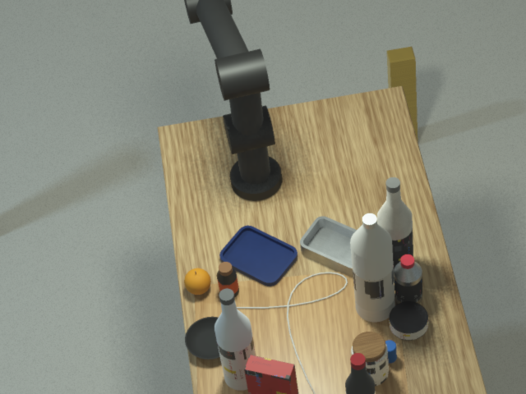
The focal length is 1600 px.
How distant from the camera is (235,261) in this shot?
3660 mm

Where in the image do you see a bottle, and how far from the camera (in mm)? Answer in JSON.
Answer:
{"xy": [372, 270], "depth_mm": 3375}

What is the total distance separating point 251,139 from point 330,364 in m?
0.55

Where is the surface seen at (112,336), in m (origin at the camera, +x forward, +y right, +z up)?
(4.687, -0.441, -0.410)

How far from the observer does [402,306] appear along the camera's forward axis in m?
3.50

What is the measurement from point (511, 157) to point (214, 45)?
168.1 cm

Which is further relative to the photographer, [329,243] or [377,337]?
[329,243]

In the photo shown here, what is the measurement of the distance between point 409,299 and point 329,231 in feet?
0.94

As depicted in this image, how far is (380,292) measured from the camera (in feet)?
11.28

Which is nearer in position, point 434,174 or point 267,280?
point 267,280

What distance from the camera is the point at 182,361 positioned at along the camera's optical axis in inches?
181.49

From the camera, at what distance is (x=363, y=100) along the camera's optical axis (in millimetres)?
3944

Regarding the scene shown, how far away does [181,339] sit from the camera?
465.9 centimetres

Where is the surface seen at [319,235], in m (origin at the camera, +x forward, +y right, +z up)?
(3.684, 0.130, -0.090)

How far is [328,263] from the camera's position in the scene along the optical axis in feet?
11.88

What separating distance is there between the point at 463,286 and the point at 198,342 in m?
1.37

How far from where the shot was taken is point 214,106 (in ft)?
17.16

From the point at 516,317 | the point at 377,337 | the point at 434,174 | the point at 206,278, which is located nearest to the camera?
the point at 377,337
